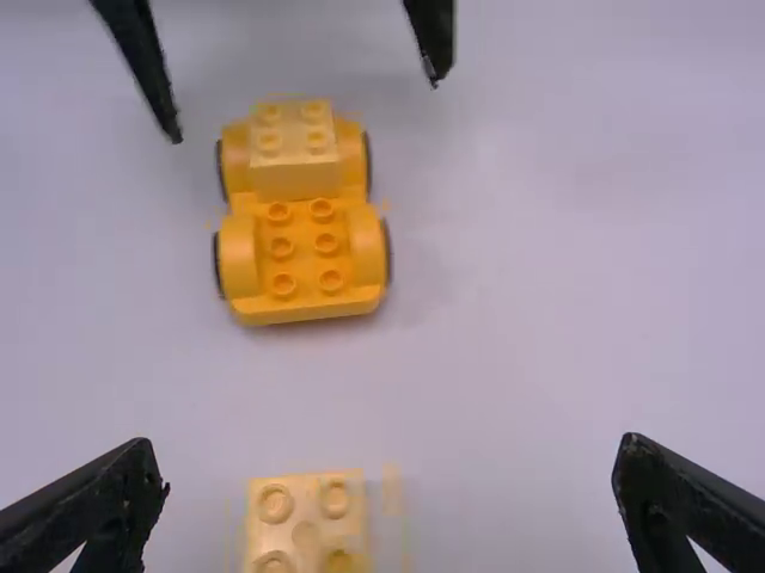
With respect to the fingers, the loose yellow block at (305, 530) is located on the left.
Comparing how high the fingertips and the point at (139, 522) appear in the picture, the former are higher.
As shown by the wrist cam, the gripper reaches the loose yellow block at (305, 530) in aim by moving down.
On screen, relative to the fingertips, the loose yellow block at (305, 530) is lower.
